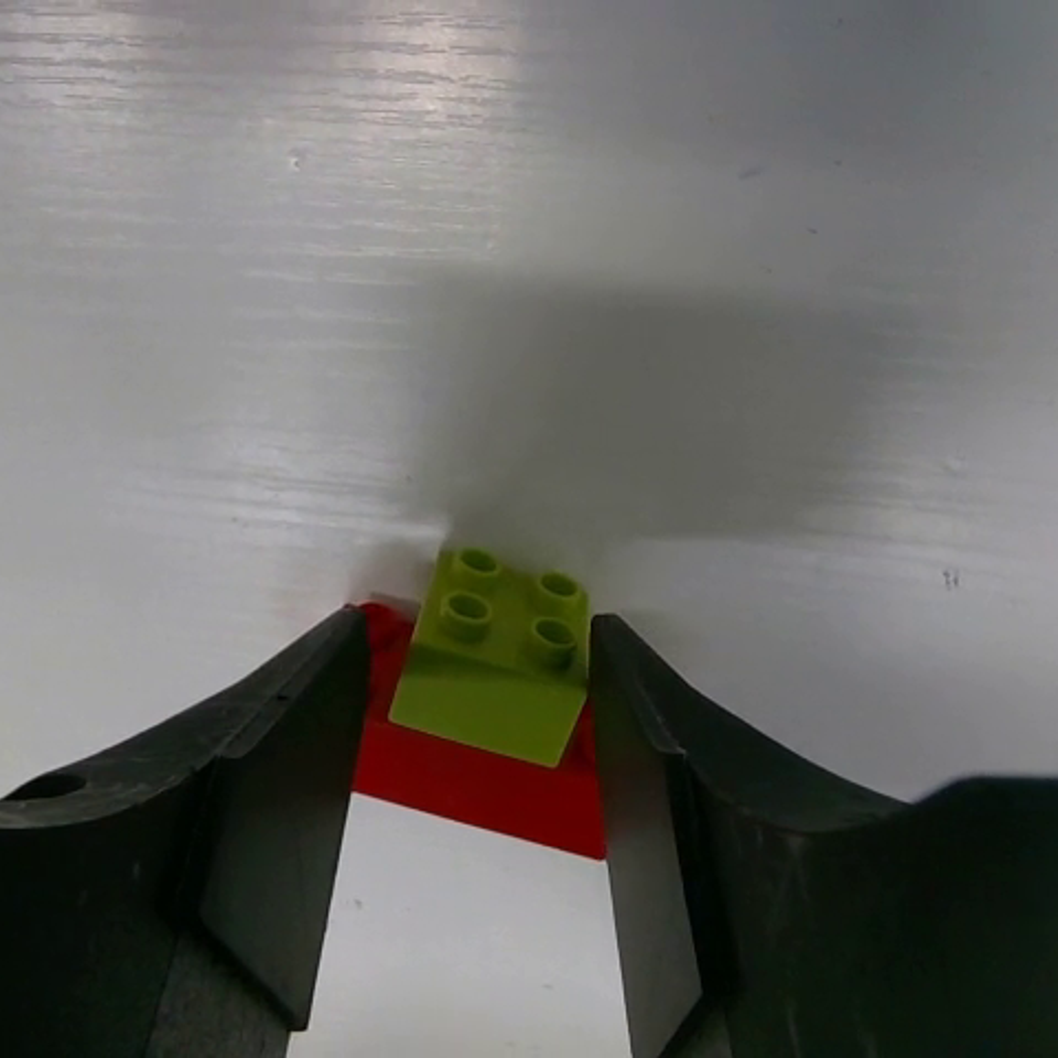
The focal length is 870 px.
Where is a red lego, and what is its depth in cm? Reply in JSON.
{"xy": [545, 805], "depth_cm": 16.1}
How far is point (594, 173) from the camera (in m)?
0.14
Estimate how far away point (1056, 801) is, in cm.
3.3
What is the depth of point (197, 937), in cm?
7.2
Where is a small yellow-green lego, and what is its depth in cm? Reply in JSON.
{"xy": [497, 662], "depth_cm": 14.4}
